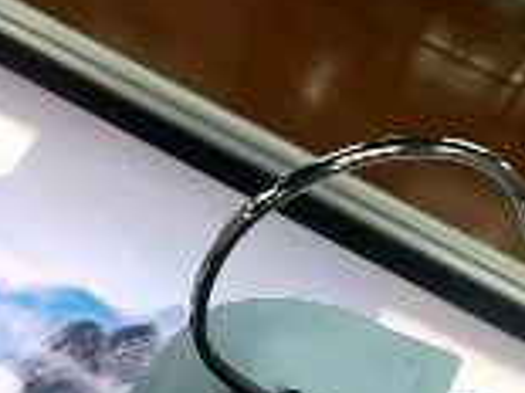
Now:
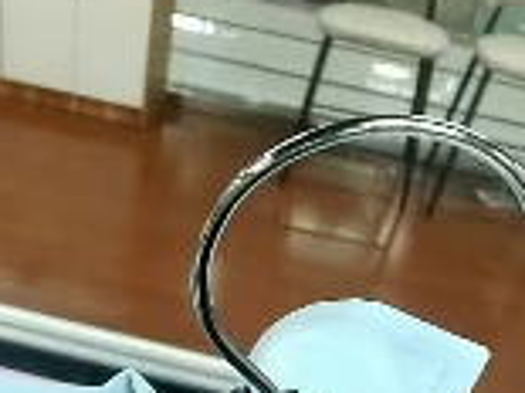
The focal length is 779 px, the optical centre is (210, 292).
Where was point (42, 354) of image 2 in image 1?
[149, 116]
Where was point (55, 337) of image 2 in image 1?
[167, 101]
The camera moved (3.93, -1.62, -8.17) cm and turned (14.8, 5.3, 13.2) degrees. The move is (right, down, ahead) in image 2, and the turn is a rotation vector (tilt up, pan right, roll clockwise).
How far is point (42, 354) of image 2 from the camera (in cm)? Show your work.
Same point in image 1: (149, 116)
Lens distortion: small
Corrected for the turn = (149, 116) rotated by (-14.8, -5.3, -13.2) degrees = (63, 344)
Parallax in x = 63 - 42 = 21 px
Pixels from centre = 63 - 210 = -147 px
Depth = (focal length * move right - pixels from centre * move ahead) / parallax = (779 * 3.93 - (-147) * (-8.17)) / 21 = (3061.47 - 1200.99) / 21 = 1860.48 / 21 = 88.6 cm
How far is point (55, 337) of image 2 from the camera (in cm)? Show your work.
Same point in image 1: (167, 101)
Lens distortion: small
Corrected for the turn = (167, 101) rotated by (-14.8, -5.3, -13.2) degrees = (77, 326)
Parallax in x = 77 - 55 = 22 px
Pixels from centre = 77 - 210 = -133 px
Depth = (focal length * move right - pixels from centre * move ahead) / parallax = (779 * 3.93 - (-133) * (-8.17)) / 22 = (3061.47 - 1086.61) / 22 = 1974.86 / 22 = 89.8 cm
